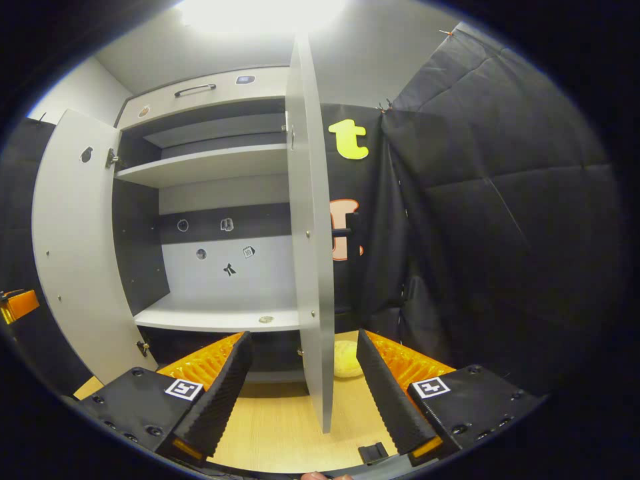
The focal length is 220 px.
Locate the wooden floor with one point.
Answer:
(276, 433)

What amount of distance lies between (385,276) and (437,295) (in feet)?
0.91

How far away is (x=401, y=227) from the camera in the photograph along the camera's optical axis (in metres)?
0.94

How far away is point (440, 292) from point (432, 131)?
0.68m

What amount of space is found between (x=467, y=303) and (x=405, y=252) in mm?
434

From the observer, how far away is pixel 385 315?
0.96 m

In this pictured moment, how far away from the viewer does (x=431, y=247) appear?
0.77m

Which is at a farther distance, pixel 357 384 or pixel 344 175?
pixel 344 175

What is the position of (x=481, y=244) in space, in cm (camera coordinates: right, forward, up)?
(44.5, 47.3, -1.0)

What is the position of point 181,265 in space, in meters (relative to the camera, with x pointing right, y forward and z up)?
(-0.389, 0.510, -0.080)

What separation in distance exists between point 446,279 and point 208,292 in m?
0.79

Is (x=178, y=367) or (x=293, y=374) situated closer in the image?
(x=178, y=367)

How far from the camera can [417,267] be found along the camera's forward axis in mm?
899

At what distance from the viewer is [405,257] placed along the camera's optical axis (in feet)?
3.09

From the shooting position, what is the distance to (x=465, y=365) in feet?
1.62

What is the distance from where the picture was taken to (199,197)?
1.691ft

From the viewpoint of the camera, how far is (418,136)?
2.280ft

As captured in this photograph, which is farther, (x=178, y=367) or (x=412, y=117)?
(x=412, y=117)
